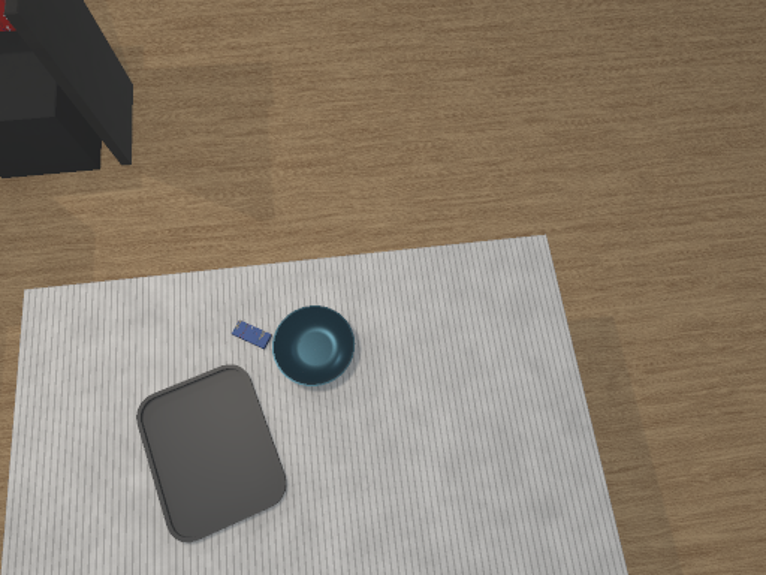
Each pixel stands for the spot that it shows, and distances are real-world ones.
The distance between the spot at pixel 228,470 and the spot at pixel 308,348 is 26 cm.
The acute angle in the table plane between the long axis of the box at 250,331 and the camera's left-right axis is 24 deg.
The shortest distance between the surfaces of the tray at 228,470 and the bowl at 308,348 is 6 cm.
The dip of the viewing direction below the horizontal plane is 71 deg.
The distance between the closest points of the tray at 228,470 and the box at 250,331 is 5 cm.
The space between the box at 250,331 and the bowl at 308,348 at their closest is 2 cm.
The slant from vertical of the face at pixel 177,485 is 90 deg.
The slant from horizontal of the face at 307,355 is 0 deg.
